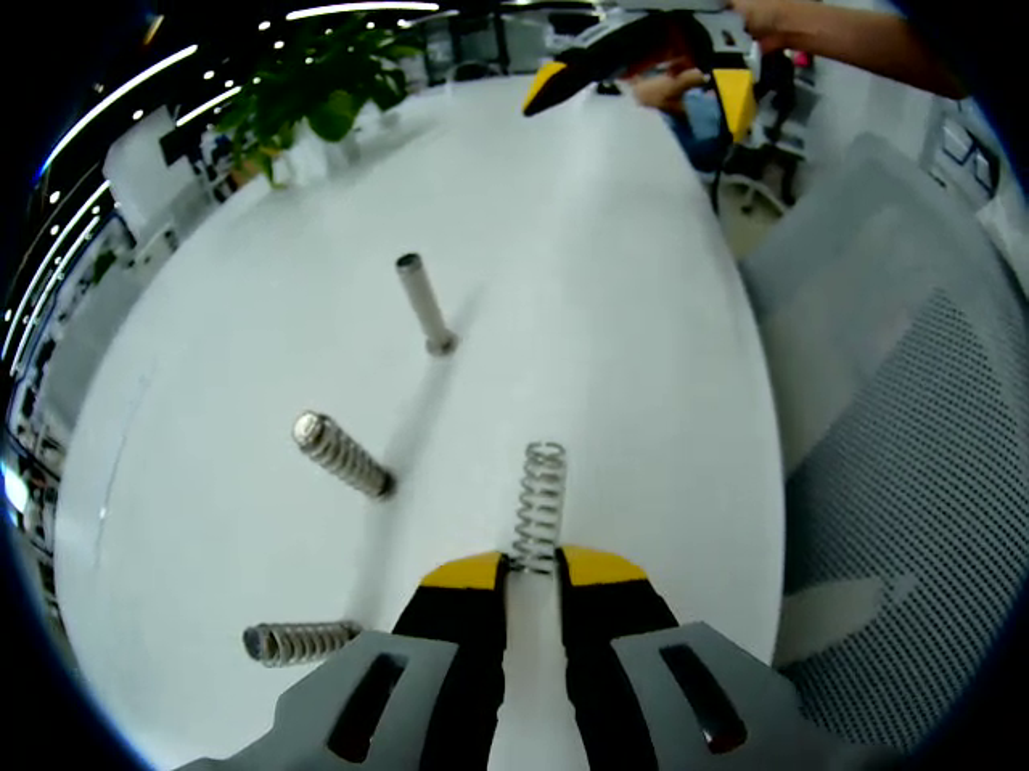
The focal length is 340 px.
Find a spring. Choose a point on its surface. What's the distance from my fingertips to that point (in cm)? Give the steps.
Where the fingertips would meet: pixel (536, 552), depth ≈ 11.6 cm
Spring: pixel (541, 497), depth ≈ 13.3 cm
Forward = object depth − fingertip depth = 13.3 − 11.6 = 1.7 cm
Right of the fingertips ≈ 0.2 cm
Down from the fingertips ≈ -1.7 cm
Total distance = √(forward² + right² + down²) = √(1.7² + 0.2² + (-1.7)²) = 2.4 cm
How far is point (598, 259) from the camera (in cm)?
21.0
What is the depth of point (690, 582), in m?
0.11
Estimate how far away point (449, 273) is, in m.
0.21
